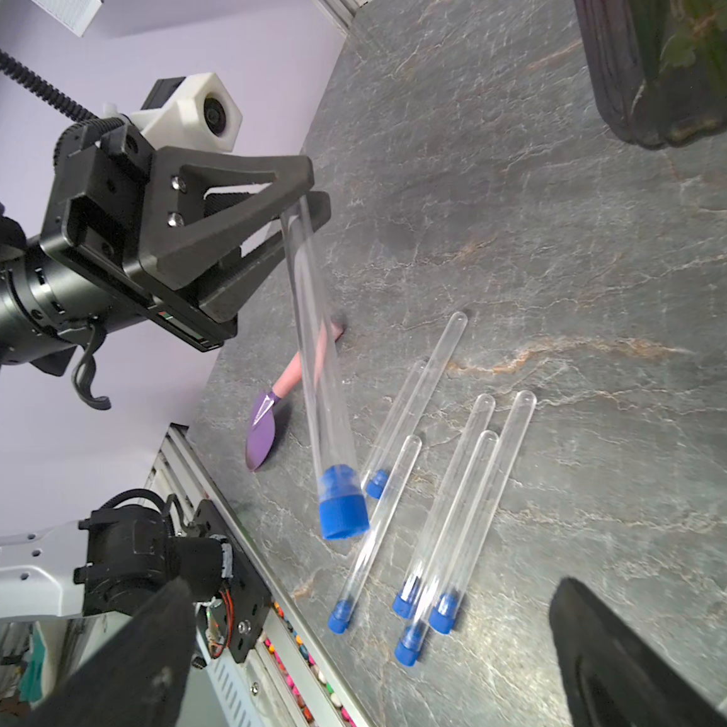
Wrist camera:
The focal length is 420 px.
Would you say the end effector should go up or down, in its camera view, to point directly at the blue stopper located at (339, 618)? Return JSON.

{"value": "down"}

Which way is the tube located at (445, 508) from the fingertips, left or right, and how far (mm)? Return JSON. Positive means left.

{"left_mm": -53}

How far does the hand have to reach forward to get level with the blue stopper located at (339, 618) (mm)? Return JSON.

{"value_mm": 157}

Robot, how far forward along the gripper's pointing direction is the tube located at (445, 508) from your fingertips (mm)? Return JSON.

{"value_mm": 174}

